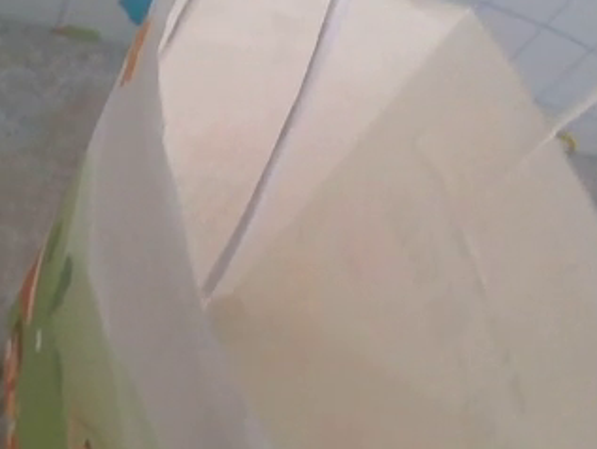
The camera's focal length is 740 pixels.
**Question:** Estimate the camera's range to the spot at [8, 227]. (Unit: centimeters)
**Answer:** roughly 44.0 centimeters

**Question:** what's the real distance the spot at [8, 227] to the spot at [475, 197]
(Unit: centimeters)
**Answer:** roughly 28.7 centimeters

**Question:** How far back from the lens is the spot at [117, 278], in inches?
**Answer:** roughly 7.5 inches

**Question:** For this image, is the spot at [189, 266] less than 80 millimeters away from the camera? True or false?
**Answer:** false

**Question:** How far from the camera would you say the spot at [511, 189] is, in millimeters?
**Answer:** roughly 276 millimeters

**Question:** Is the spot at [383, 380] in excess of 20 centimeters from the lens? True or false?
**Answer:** true

